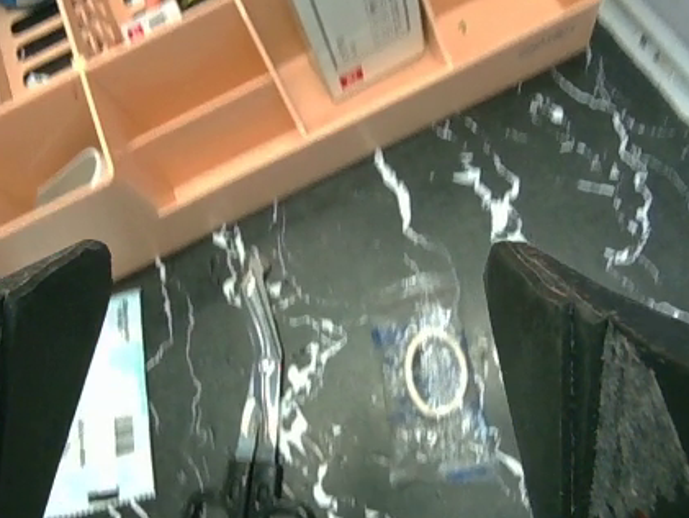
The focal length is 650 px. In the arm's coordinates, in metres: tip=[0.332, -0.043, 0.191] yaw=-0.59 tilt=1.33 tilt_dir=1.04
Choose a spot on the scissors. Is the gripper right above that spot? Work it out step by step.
Scissors: at (252, 500)
Spot straight below the gripper: (391, 368)
Gap right in the image ≈ -0.065 m
Gap up in the image ≈ -0.056 m
Image right, in the arm's axes = (cos(yaw), sin(yaw)) = (cos(-0.59), sin(-0.59)) = (0.831, -0.556)
Image up, in the arm's axes = (-sin(yaw), cos(yaw)) = (0.556, 0.831)
Move = gap right · image right + gap up · image up = -0.065 · (0.831, -0.556) + (-0.056) · (0.556, 0.831) = (-0.085, -0.010) m
Goal = tip + move = (0.332, -0.043) + (-0.085, -0.010) = (0.247, -0.053) m
Length of the move = √((-0.085)² + (-0.010)²) = 0.086 m
Lined up (within 0.02 m)? 0.086 ≥ 0.02, so no
